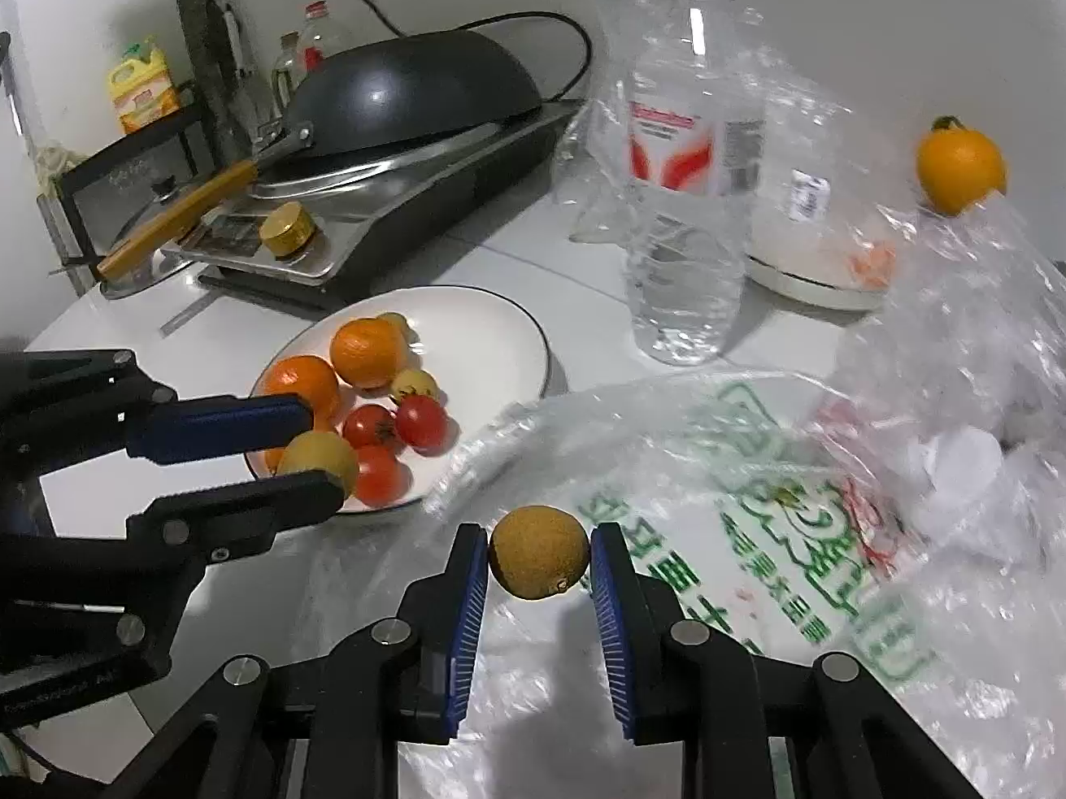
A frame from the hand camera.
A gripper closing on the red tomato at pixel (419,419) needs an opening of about 2.7cm.
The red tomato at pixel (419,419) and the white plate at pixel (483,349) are 7.5cm apart.
